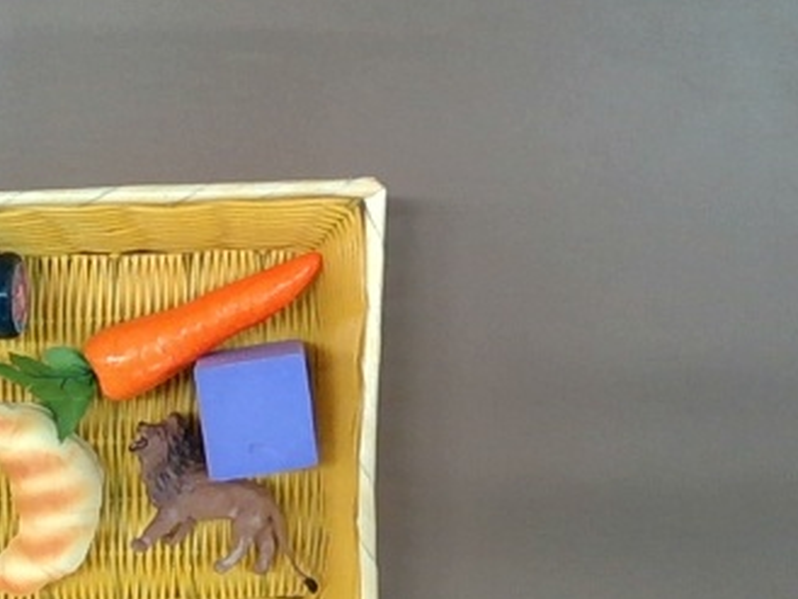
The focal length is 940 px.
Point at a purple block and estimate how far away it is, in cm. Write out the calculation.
Location: (253, 389)
Endpoints: (247, 347), (265, 474)
Size in pixels = sqrt((265 - 247)^2 + (474 - 347)^2) = 128 px
Actual size: about 6.9 cm
Distance from the camera = focal length * actual size / size in pixels = 940 * 6.9 / 128 = 50.7 cm
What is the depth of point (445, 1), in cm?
52.5
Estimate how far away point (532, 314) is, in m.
0.556
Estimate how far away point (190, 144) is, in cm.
53.5
